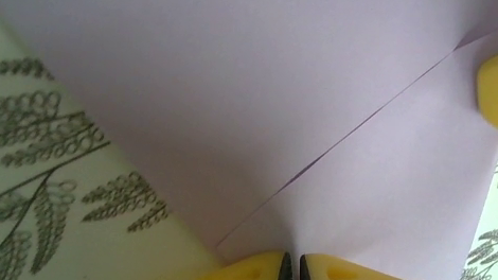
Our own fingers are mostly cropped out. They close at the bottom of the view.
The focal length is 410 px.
the sheet at (266,23) depth value ... 2.9 in
pre-approach gripper alignment for the sheet at (266,23) ... Left 0.2 in; up 2.2 in
